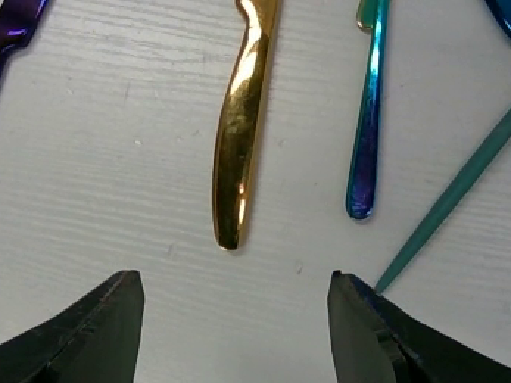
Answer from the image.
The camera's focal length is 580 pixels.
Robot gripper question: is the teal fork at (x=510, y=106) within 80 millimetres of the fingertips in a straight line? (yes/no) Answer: no
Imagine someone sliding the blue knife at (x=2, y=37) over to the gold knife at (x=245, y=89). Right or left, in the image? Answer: right
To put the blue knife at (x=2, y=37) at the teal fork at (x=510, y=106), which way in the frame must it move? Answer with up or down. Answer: down
